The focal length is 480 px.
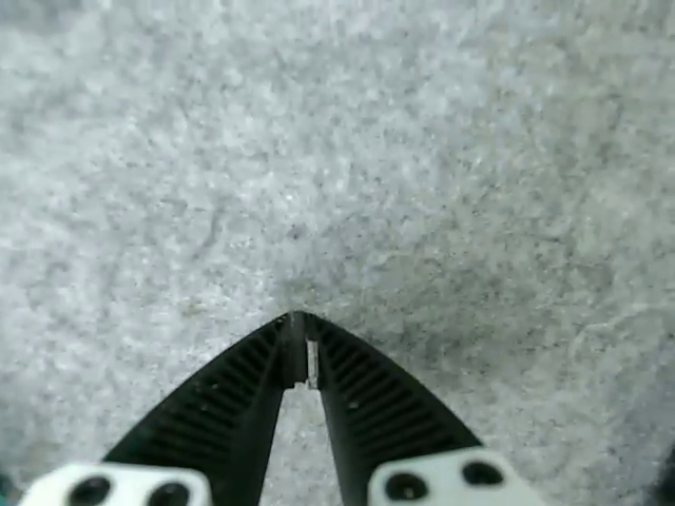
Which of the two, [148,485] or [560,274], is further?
[560,274]

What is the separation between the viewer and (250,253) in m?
0.115

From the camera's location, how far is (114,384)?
0.126 metres

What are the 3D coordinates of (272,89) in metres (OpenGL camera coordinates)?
(-0.011, 0.034, -0.104)

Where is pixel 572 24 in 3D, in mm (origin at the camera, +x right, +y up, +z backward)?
(53, 47, -102)

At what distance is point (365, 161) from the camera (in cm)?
10.9

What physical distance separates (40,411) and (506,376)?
0.125 m

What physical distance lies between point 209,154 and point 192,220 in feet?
0.053

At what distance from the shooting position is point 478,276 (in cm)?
11.9

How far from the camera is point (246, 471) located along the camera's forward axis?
0.086 meters

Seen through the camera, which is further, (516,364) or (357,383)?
(516,364)

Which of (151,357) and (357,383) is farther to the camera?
(151,357)

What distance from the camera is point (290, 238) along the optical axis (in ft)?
0.375

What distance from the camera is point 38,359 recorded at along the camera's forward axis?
123mm

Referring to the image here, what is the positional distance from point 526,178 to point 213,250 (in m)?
0.075

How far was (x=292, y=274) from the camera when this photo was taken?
0.118 m

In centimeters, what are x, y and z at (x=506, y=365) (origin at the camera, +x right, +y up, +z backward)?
(4.8, -3.1, -12.7)

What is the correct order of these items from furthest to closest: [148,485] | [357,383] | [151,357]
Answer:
[151,357] → [357,383] → [148,485]

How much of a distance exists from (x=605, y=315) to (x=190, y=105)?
4.46 inches

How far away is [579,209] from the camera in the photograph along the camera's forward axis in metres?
0.114

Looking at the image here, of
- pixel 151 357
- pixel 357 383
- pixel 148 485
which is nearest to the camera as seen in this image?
pixel 148 485

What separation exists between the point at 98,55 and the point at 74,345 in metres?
0.070

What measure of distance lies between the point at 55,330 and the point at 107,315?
0.046ft
